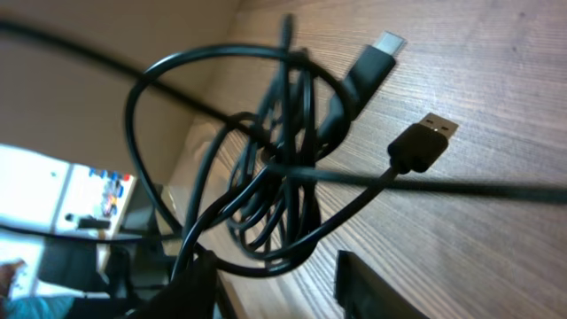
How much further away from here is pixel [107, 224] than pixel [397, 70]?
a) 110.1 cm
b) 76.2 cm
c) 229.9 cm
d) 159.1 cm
d
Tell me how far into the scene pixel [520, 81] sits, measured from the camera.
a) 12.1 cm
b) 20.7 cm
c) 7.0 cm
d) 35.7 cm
b
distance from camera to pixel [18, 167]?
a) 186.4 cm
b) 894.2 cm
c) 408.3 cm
a
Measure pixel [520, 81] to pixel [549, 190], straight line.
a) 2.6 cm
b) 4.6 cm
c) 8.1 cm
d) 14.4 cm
c
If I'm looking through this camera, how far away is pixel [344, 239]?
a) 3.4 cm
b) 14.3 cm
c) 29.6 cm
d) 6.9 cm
c
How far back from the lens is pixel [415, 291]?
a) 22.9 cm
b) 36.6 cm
a
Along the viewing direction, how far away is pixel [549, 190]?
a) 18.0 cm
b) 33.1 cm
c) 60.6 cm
a
